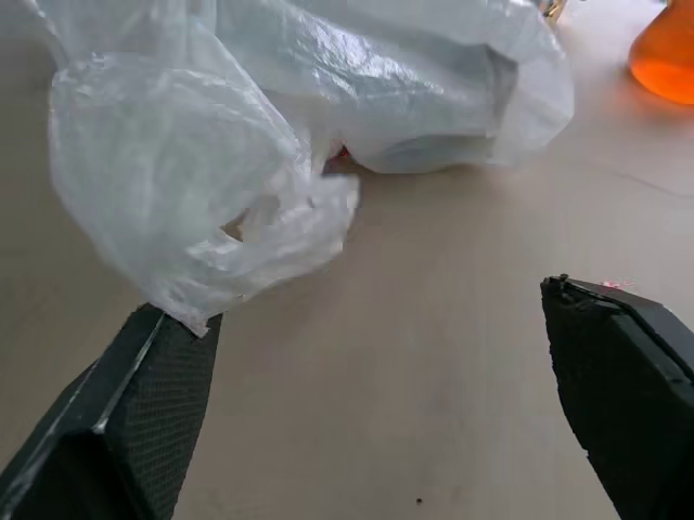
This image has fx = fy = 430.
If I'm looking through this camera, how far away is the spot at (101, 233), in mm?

The camera is 71 millimetres from the spot at (101, 233).

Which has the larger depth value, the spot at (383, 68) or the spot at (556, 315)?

The spot at (383, 68) is the more distant one.

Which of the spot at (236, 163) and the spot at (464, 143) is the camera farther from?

the spot at (464, 143)

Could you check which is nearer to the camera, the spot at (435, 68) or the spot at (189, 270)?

The spot at (189, 270) is nearer the lens.

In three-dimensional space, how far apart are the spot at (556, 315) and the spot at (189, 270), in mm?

~75 millimetres

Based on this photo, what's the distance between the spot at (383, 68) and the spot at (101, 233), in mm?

Estimated: 136 millimetres.

